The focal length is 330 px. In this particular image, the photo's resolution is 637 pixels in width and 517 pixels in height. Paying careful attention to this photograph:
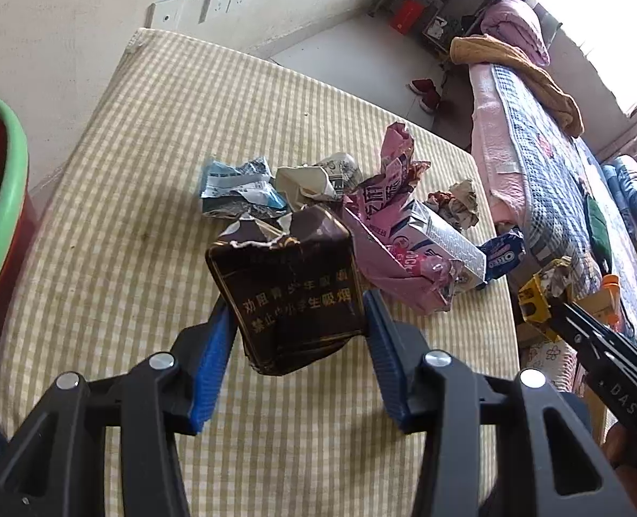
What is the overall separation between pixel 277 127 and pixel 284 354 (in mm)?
279

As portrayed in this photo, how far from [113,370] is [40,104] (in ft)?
1.585

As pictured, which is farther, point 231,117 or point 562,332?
point 231,117

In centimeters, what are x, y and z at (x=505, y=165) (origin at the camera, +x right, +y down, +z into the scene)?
(38.0, -17.4, 57.1)

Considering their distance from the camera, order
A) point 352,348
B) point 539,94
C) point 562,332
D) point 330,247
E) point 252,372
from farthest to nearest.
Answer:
1. point 539,94
2. point 352,348
3. point 252,372
4. point 562,332
5. point 330,247

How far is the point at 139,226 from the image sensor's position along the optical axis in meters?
0.227

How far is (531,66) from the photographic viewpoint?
41.70 inches

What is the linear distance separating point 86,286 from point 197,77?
25.4 centimetres

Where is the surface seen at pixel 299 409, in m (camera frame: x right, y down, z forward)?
(-0.013, 0.116, 0.234)

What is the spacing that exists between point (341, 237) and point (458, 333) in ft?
0.953

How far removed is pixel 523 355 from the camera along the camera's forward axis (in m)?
0.597

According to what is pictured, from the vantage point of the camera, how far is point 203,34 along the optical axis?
25.37 inches

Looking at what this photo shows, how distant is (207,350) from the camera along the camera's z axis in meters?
0.082

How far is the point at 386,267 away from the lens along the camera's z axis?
28.5cm

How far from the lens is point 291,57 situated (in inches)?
46.10

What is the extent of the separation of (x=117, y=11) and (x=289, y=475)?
66.3cm

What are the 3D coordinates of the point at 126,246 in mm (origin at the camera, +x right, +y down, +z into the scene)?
(-142, -5, 217)

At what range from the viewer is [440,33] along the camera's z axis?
1.850 meters

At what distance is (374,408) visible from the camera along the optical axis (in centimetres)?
26.2

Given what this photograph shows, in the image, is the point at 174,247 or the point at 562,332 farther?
the point at 174,247

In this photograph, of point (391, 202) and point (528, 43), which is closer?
point (391, 202)

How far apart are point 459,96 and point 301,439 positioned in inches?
64.56

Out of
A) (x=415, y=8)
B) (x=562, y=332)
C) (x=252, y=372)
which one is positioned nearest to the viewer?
(x=562, y=332)
